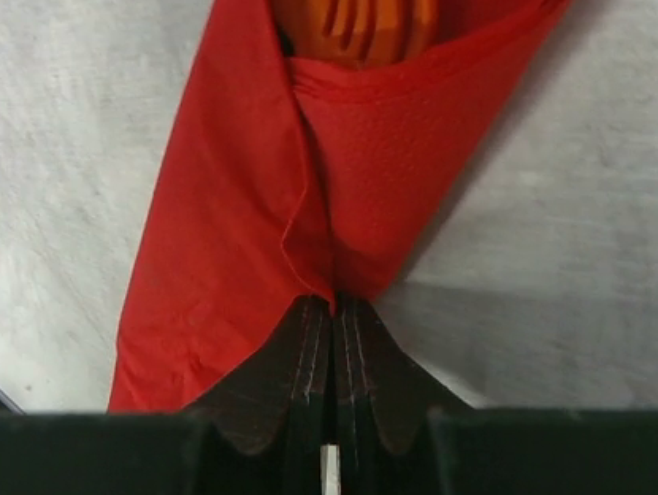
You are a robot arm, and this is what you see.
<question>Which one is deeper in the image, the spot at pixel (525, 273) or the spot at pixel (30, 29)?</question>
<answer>the spot at pixel (30, 29)</answer>
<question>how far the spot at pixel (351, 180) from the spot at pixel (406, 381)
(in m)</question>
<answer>0.046 m</answer>
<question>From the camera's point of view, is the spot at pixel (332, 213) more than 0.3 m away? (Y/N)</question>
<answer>N</answer>
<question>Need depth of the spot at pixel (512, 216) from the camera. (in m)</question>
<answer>0.117 m</answer>
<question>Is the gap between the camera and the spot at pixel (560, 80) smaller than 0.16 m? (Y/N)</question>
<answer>Y</answer>
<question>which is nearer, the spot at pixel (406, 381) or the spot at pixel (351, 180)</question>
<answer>the spot at pixel (406, 381)</answer>
